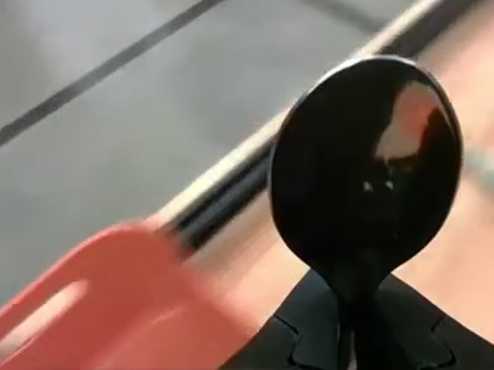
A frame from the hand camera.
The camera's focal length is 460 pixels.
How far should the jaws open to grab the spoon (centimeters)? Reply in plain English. The spoon is approximately 3.8 centimetres in width.
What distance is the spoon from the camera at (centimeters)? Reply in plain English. The camera's distance to the spoon comes out to 7.9 centimetres.
